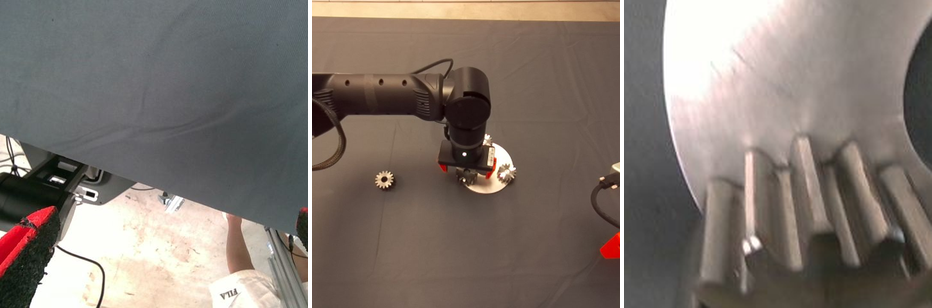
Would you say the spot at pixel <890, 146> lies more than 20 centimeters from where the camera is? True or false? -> false
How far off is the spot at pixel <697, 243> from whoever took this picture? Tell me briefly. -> Its depth is about 8.7 centimeters.
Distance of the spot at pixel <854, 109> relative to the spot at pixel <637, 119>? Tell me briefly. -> ~4.3 centimeters
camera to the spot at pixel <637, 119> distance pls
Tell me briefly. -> The depth is 11.0 centimeters.
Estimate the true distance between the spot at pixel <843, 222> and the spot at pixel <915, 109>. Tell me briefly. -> They're about 3.8 centimeters apart.
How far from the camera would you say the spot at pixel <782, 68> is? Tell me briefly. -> Close to 9.5 centimeters.
